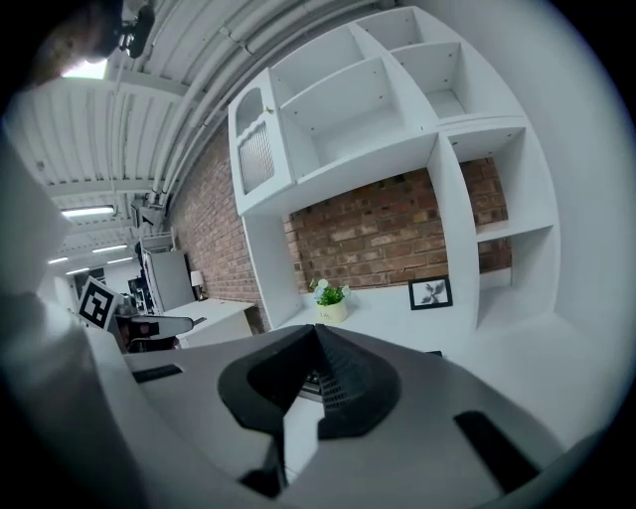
Which of these two is further from the camera: point (297, 323), point (265, 325)?

Point (265, 325)

Depth order question: does point (329, 219) come after point (317, 198) going away from the camera? Write 1 for yes and 0 for no.

1

Depth-wise, point (342, 201) or point (393, 166): which comes first?

Point (393, 166)

